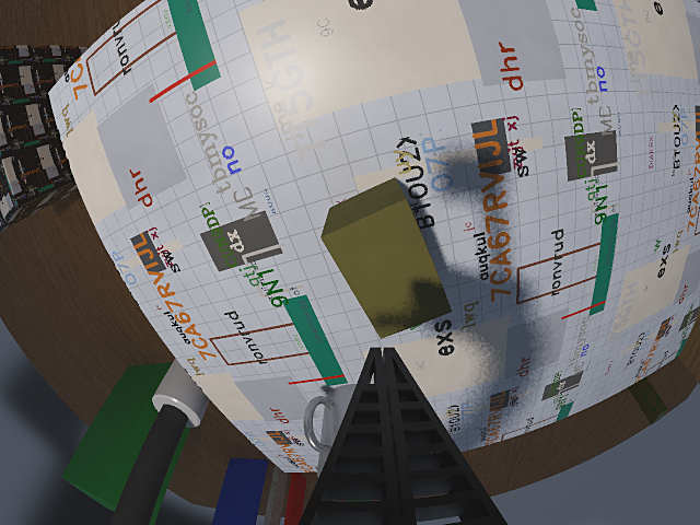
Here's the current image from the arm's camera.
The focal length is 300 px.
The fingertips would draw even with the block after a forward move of 0.09 m.
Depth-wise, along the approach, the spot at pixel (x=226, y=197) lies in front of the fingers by 0.16 m.
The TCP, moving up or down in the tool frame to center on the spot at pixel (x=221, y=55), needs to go 0.14 m up.
